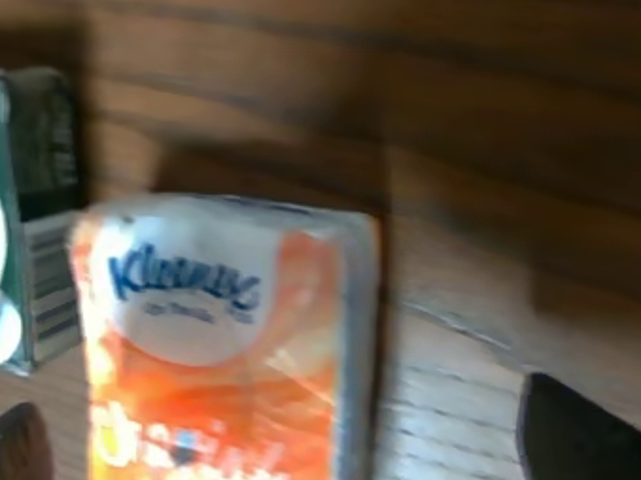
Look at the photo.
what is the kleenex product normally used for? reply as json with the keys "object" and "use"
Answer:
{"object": "pack of kleenex tissues", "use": "wiping your nose, face or hands"}
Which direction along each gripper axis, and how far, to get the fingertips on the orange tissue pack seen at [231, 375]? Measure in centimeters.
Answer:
left: 0.5, then up: 0.5, then forward: 1.0
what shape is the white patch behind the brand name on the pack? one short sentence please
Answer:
it's a rounded, roughly circular shape.
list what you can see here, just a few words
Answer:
orange kleenex pack, green box with barcode, wooden surface, dark gripper tips
